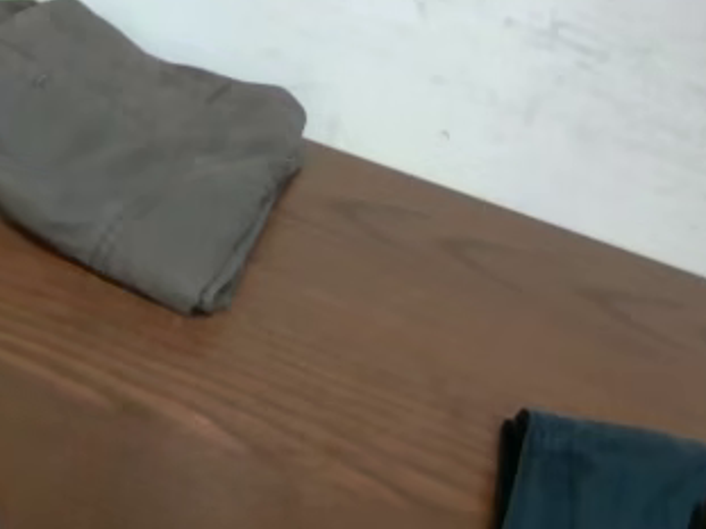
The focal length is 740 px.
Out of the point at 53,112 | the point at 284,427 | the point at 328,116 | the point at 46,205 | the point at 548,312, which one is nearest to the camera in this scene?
the point at 284,427

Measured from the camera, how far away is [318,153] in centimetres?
59.8

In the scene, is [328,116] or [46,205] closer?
[46,205]

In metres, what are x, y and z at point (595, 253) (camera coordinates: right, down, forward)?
(0.198, -0.009, 0.604)

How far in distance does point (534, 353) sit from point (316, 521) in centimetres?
20.5

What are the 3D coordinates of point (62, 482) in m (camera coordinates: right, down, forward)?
(-0.110, 0.083, 0.277)

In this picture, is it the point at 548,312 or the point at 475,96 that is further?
the point at 475,96

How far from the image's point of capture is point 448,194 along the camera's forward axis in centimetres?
60.9

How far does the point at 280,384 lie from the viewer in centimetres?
36.0

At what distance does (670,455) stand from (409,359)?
0.15 meters

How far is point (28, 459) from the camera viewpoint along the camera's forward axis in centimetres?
28.1

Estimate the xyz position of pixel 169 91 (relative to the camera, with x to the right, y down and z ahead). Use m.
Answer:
(-0.125, -0.117, 0.499)

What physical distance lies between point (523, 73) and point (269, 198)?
0.24 meters

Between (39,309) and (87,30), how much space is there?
261mm

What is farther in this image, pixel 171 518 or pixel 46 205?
pixel 46 205

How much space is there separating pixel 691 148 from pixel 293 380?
389 mm

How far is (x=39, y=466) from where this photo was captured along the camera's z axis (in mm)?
281

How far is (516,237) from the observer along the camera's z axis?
1.908ft

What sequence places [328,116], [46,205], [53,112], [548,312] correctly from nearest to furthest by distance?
[46,205] → [53,112] → [548,312] → [328,116]

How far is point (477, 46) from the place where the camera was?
0.56m

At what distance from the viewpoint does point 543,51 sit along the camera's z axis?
1.811 ft

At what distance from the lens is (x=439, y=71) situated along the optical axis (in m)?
0.57

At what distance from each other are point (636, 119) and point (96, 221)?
410mm
